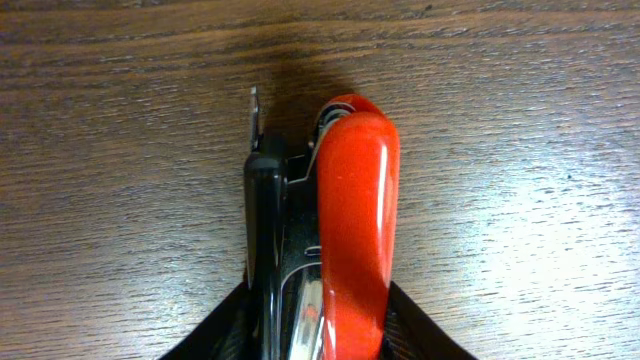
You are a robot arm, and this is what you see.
- point (x=416, y=337) distance from viewpoint: 62 mm
- range offset point (x=104, y=307) behind point (x=313, y=262): 25 mm
- point (x=390, y=293) depth: 79 mm
- point (x=331, y=232) z distance from camera: 66 mm
- 3D distance between point (x=416, y=337) and point (x=104, y=307): 93 mm
